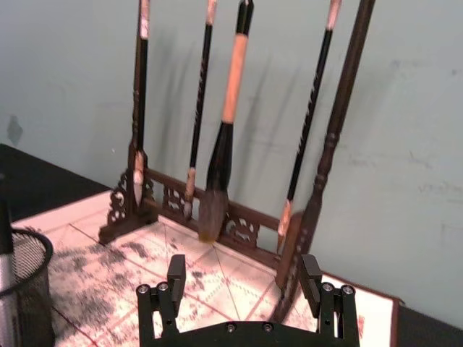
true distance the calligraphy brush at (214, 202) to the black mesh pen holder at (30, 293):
17 centimetres
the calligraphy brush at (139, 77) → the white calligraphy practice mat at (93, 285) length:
24 centimetres
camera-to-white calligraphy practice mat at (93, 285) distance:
32 centimetres
